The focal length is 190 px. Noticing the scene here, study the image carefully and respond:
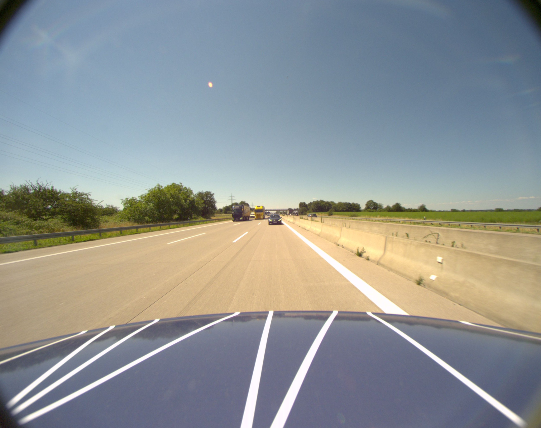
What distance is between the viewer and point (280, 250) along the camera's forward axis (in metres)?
8.47

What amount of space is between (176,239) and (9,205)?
20.6 metres

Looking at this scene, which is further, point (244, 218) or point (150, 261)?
point (244, 218)

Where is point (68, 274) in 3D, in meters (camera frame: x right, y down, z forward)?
(-6.20, 1.77, 5.81)

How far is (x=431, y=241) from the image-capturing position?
21.0 feet

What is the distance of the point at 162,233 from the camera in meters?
18.9

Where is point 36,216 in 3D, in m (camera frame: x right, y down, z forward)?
(-24.11, 0.01, 19.51)

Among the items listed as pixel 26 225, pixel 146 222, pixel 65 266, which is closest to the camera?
pixel 65 266

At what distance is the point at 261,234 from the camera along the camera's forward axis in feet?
49.1

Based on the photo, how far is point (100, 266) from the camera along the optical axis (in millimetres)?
6629

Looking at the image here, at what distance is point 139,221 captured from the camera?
3199 cm

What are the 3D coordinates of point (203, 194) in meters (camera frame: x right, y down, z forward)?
(-20.67, -6.63, 57.51)

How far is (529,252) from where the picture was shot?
3.94 metres

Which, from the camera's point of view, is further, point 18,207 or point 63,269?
point 18,207

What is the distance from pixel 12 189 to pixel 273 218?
29998mm

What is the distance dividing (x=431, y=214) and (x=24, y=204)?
72.0 m

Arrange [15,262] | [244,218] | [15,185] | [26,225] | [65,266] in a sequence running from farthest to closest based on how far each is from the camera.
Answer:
[244,218], [15,185], [26,225], [15,262], [65,266]

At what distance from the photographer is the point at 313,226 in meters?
14.9

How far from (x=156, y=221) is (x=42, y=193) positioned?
1365 cm

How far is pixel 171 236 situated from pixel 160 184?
25.4 m

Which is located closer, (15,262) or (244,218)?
(15,262)

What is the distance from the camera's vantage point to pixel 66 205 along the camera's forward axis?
2171 centimetres

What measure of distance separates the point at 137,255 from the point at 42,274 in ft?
9.13
